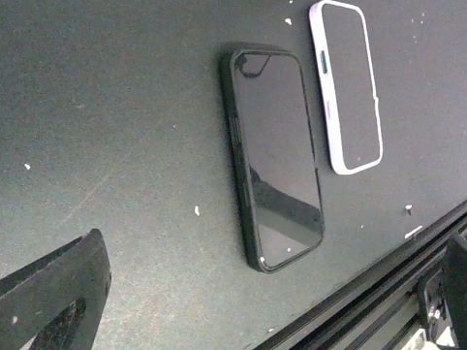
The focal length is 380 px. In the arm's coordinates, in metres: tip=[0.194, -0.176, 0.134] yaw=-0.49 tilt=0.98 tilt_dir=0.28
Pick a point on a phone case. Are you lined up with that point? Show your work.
Phone case: pixel (325, 70)
Going straight down, the gripper lands at: (82, 225)
Gap right in the picture ≈ 0.179 m
Gap up in the picture ≈ 0.118 m
Picture right, in the arm's axes = (cos(yaw), sin(yaw)) = (cos(-0.49), sin(-0.49)) = (0.882, -0.471)
Picture up, in the arm's axes = (-sin(yaw), cos(yaw)) = (0.471, 0.882)
Move = gap right × picture right + gap up × picture up = 0.179 × (0.882, -0.471) + 0.118 × (0.471, 0.882) = (0.213, 0.020) m
Target = tip + move = (0.194, -0.176) + (0.213, 0.020) = (0.407, -0.156) m
Distance to move = √(0.213² + 0.020²) = 0.214 m
Lined up (within 0.02 m)? 0.214 ≥ 0.02, so no
